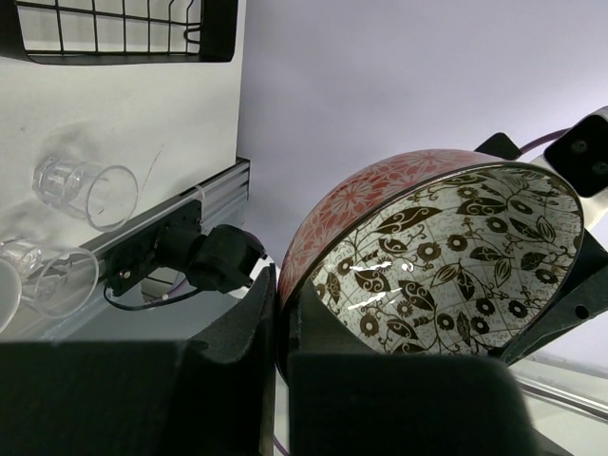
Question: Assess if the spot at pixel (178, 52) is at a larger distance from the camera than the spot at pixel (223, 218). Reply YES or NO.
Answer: NO

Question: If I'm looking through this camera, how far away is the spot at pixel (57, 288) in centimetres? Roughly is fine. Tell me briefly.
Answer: Depth: 35 centimetres.

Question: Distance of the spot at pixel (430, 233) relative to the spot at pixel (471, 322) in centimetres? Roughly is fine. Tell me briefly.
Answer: My estimate is 5 centimetres.

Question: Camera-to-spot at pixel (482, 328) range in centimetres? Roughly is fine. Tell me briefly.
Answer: That's 17 centimetres.

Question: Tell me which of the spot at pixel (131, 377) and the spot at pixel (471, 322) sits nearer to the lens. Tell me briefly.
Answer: The spot at pixel (131, 377) sits closer.

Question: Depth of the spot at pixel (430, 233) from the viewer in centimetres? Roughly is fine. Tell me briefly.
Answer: Its depth is about 17 centimetres.

